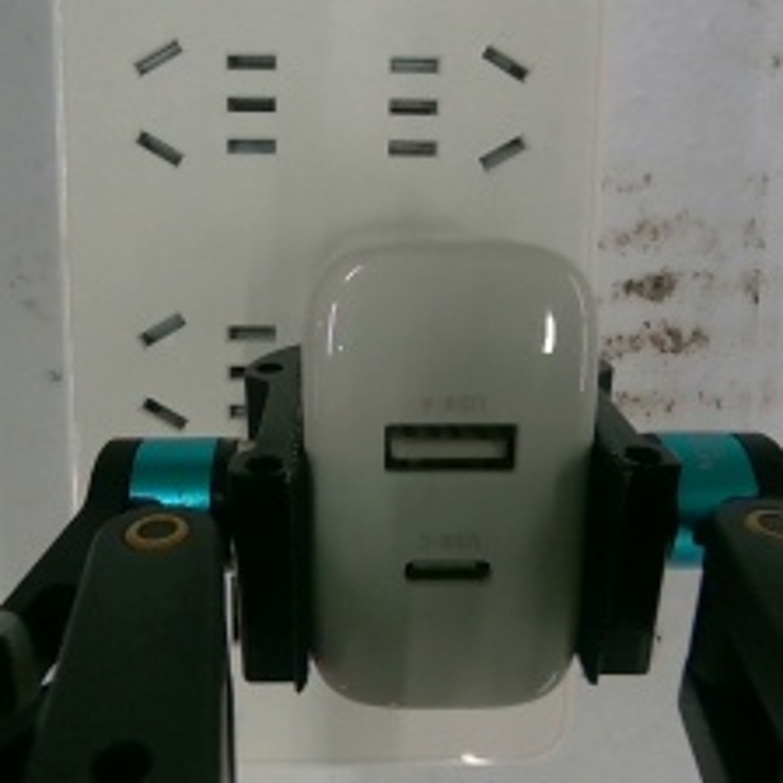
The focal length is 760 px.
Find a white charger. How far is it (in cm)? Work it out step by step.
Position in the image: (449, 351)
Edge pixels: (450, 242), (450, 704)
Span in the image = 704 - 242 = 462 px
Actual span ≈ 5.3 cm
Distance = focal length × actual span / span in the image = 760 × 5.3 / 462 = 8.7 cm
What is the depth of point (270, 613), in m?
0.081
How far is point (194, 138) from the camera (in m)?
0.119
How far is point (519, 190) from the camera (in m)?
0.121
